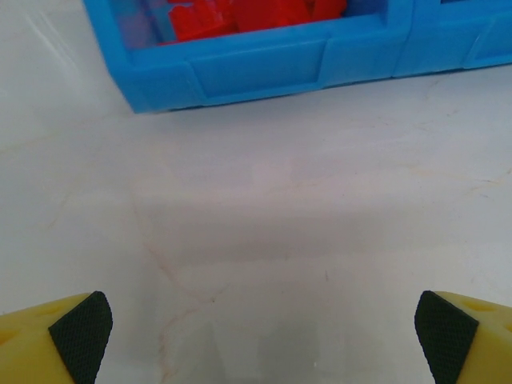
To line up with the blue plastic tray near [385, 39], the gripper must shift right.
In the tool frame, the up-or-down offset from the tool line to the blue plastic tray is 7.3 centimeters up.
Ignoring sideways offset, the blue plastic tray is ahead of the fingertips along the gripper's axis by 10.1 centimeters.
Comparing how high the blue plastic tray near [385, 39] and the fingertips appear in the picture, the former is higher.
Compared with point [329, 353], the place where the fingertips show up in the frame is higher.
